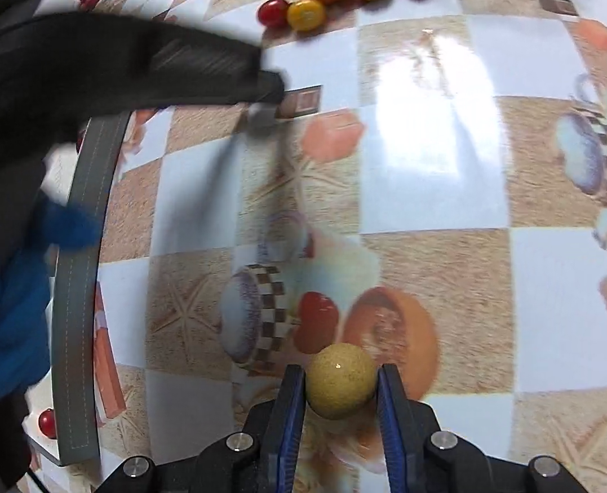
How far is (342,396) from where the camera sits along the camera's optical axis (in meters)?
0.10

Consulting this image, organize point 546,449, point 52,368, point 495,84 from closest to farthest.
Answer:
point 546,449
point 495,84
point 52,368

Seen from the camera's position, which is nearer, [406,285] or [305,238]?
[406,285]

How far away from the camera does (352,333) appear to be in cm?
13.9

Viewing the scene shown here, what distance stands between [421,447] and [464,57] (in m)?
0.18

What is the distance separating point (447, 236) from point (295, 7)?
16.4 centimetres

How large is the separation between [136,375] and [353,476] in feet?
0.46

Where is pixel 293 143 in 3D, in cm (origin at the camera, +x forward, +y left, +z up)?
(17.2, 0.6, 5.3)

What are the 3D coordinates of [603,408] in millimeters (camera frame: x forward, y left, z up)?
(88, -120, -62)

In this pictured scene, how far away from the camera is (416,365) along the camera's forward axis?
0.413 ft

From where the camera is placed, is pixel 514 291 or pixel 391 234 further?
pixel 391 234

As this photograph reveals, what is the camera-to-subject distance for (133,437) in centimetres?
17.7

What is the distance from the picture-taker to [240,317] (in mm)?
162

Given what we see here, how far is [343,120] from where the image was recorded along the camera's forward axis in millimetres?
164

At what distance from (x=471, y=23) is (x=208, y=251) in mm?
194

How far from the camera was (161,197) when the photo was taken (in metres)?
0.20

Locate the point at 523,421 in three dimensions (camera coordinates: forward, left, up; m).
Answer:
(0.103, -0.085, -0.067)

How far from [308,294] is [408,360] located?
51 millimetres

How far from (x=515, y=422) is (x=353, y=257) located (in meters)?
0.10

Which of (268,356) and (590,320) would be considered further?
(268,356)

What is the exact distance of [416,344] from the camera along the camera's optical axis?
0.420 ft

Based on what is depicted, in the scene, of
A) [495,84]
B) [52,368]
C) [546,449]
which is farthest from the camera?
[52,368]

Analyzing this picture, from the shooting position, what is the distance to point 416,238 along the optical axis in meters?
0.14
